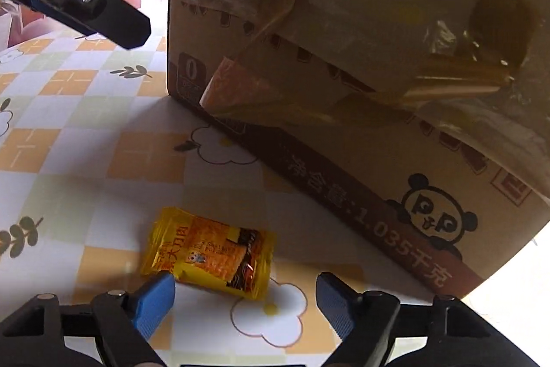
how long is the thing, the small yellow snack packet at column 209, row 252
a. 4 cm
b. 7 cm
b
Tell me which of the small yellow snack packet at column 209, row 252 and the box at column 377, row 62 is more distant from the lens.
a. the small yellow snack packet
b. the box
a
